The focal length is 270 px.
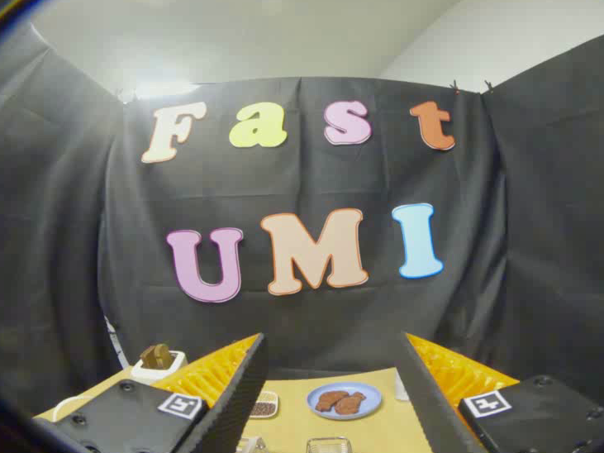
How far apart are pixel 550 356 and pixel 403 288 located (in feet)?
2.26

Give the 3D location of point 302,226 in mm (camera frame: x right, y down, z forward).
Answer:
(-1, -2, 925)

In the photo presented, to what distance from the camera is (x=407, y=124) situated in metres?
0.99

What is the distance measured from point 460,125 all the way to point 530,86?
0.41m

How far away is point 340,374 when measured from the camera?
2.737ft

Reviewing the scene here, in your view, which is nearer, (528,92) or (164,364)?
(164,364)

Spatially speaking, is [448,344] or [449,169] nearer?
[448,344]

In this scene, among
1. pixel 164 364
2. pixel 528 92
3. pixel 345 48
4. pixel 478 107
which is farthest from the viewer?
pixel 345 48

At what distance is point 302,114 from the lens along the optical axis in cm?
101.4

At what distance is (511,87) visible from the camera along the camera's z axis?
2.498 feet

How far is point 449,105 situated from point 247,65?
1.64m

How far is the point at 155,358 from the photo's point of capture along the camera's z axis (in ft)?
1.85

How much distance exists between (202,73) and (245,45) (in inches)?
18.26

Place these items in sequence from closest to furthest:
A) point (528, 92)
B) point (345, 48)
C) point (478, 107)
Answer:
point (528, 92), point (478, 107), point (345, 48)

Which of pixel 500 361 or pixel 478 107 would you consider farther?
pixel 478 107

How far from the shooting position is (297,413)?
0.56 meters

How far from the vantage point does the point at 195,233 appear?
3.091ft

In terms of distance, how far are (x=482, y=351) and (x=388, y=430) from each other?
2.039 ft

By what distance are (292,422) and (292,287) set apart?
0.51 meters

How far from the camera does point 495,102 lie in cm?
88.1

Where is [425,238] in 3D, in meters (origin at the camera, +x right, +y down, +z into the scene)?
(0.440, 0.048, 0.894)

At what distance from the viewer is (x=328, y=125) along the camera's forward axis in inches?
39.32

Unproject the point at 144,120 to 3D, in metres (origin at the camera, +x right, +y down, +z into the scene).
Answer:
(-0.790, -0.584, 1.059)
